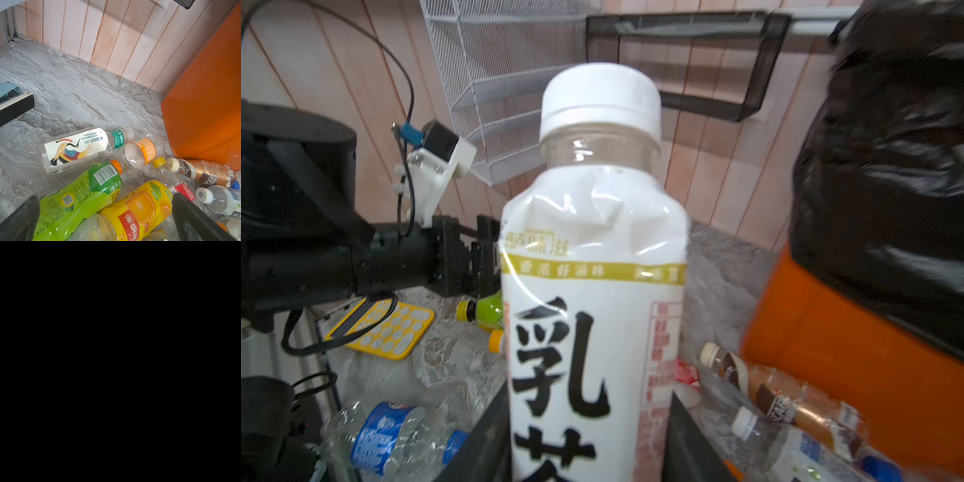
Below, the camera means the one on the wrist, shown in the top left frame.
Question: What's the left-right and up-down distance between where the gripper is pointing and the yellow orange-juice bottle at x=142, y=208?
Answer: Right 0.061 meters and down 0.122 meters.

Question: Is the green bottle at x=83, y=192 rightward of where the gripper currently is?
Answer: Nope.

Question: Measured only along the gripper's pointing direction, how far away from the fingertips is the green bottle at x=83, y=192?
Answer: 0.074 meters.

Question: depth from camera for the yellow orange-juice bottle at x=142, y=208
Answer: 0.217 meters.

